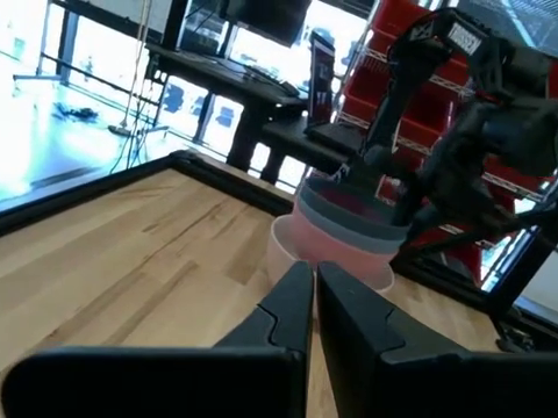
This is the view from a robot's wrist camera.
Prompt: Point column 320, row 145 — depth?
Response: 108.8 centimetres

Prompt: Are the camera and point column 242, row 78 less than 270 centimetres apart? Reply YES or NO.
Response: YES

Prompt: Estimate the distance between the camera and point column 58, row 249.
Response: 44.0 centimetres

Prompt: State how much farther from the camera point column 330, row 89 is than point column 185, row 194.
Response: 58.2 centimetres

Prompt: How much distance separates the camera from point column 126, row 24?
Response: 290.1 centimetres

Prompt: Length of the straight line joining point column 126, row 24 and point column 58, row 249?
Response: 301.8 centimetres

Prompt: What's the depth of point column 44, row 106 in this frame?
Response: 291.6 centimetres

